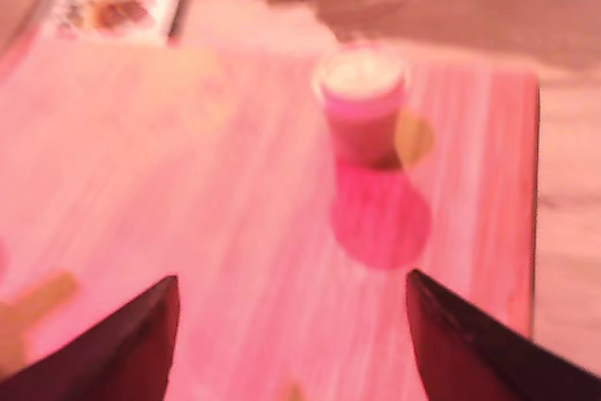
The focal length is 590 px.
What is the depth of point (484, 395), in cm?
8.8
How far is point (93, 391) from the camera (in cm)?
8.4
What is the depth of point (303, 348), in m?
0.193
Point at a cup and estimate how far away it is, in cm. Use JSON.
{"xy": [359, 86], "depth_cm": 21.3}
